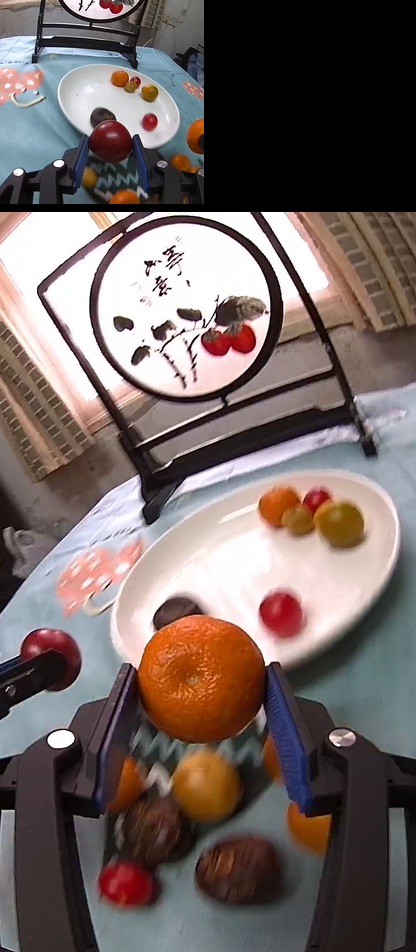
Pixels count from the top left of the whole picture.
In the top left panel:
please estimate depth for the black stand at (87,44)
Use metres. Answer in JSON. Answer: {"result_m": 0.457}
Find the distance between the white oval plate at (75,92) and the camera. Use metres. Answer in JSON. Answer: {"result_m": 0.289}
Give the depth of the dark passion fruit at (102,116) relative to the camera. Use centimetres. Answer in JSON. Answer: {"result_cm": 22.3}
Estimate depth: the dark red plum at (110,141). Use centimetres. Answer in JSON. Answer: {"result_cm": 10.5}
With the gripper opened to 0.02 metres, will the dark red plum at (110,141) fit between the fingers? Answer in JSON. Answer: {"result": false}
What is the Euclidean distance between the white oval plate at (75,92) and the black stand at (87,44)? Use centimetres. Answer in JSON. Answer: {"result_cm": 24.8}
